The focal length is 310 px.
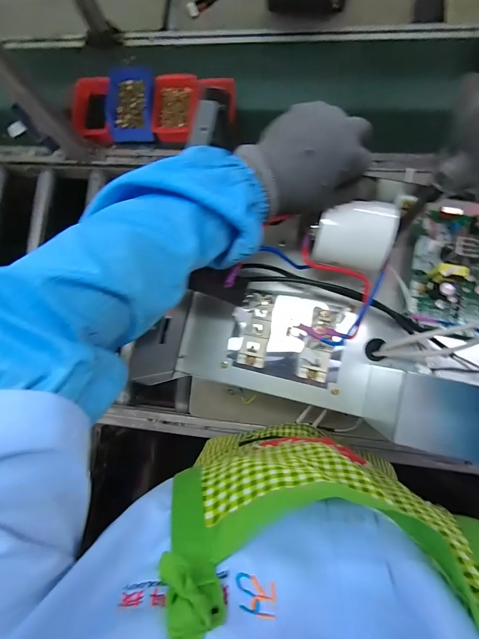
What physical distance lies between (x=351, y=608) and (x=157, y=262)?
232mm

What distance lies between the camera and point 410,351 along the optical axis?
1.281ft

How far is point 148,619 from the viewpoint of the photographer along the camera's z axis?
5.80 inches

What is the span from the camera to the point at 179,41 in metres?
0.899

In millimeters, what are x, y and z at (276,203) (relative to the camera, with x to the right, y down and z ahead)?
(33, -102, 277)

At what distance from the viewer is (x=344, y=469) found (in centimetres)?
24.8

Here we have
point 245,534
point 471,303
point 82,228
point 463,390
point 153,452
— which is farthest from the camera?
point 153,452

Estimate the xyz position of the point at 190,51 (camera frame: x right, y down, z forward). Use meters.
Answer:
(-0.147, -0.801, 0.935)

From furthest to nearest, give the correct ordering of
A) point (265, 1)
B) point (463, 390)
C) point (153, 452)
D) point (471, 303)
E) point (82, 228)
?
point (153, 452) > point (265, 1) > point (471, 303) > point (463, 390) > point (82, 228)

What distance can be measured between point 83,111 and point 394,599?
1.040 m

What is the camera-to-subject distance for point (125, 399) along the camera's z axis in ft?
2.453

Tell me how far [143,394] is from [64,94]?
102.3 cm

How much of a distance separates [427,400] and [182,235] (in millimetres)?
269

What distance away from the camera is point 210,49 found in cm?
94.1

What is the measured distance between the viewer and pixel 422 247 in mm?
387

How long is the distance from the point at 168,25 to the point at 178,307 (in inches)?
35.96

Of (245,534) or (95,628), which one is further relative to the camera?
(245,534)

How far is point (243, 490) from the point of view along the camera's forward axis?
209mm

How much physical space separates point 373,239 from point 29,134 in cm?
96.4

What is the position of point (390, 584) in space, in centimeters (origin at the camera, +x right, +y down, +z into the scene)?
(8.4, 14.6, 17.3)

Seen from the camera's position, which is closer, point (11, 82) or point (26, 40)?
point (11, 82)

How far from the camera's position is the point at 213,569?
0.170 meters

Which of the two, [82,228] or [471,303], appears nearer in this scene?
[82,228]
